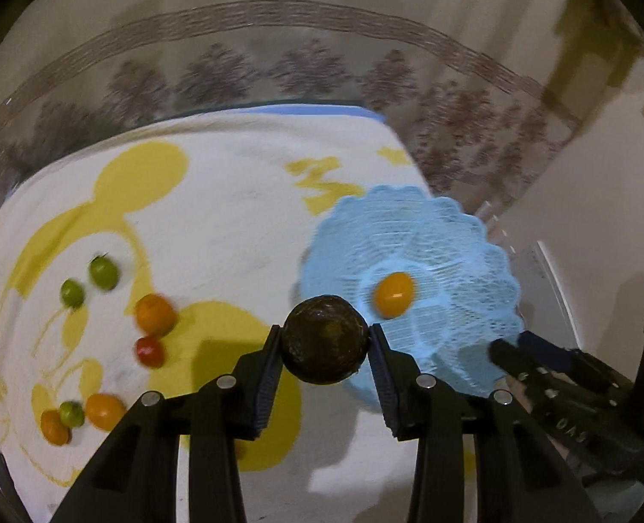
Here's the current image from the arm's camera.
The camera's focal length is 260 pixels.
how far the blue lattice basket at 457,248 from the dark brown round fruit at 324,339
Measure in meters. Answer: 0.221
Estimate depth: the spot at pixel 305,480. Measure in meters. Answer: 0.166
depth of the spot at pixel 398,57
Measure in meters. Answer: 0.362
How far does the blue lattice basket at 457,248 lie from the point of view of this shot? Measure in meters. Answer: 0.262
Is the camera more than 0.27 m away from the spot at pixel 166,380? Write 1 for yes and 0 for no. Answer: 0
